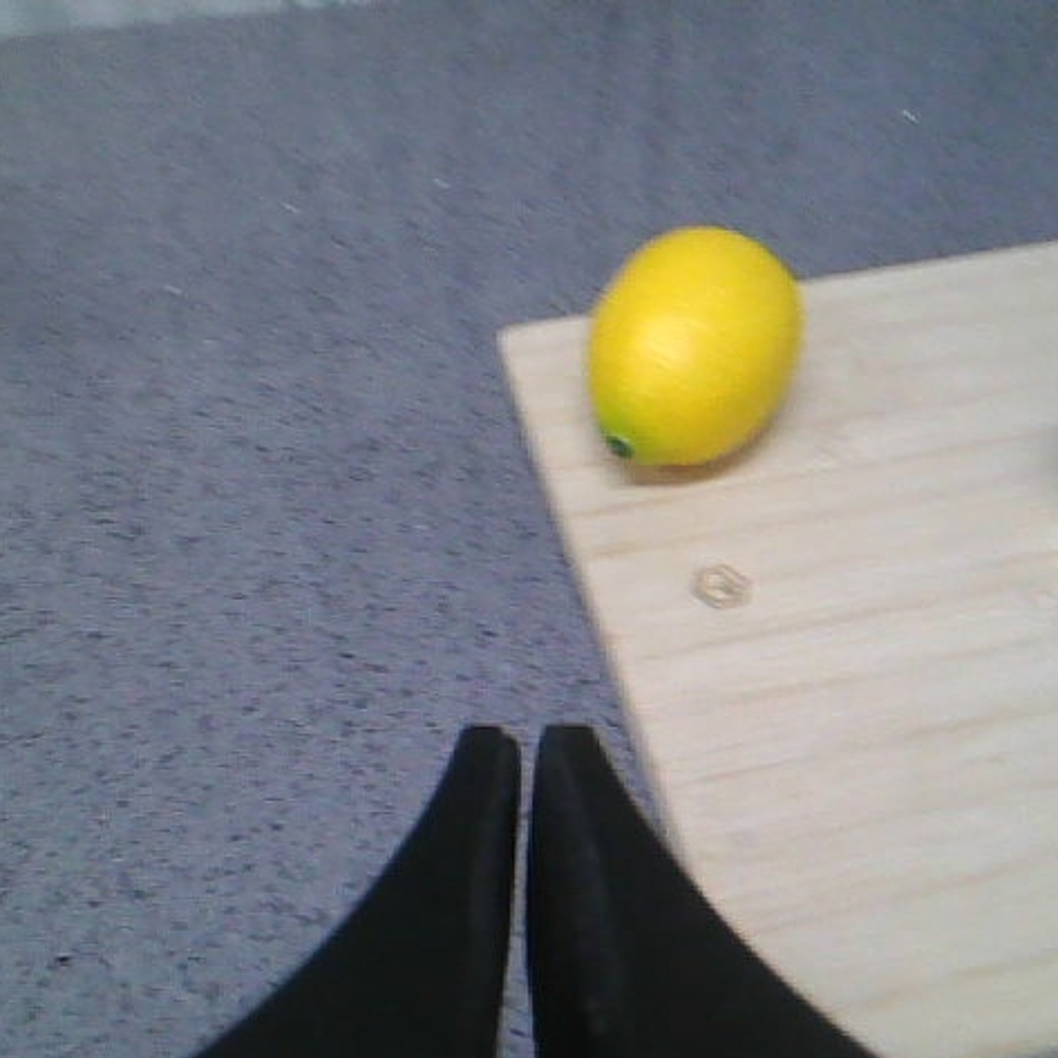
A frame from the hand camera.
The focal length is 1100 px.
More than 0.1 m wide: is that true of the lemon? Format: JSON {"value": false}
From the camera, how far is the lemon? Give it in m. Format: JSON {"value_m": 0.339}
